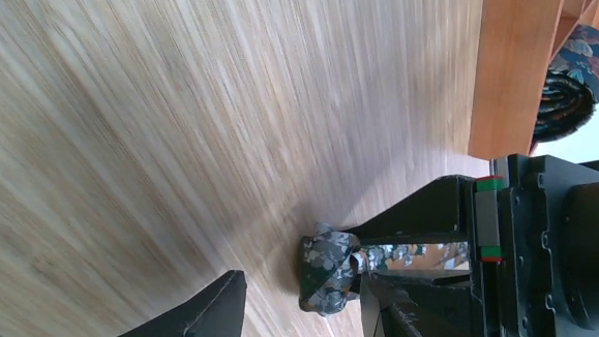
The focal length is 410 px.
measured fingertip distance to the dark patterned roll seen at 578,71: 272 millimeters
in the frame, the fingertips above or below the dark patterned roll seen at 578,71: below
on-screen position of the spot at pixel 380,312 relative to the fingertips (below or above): below
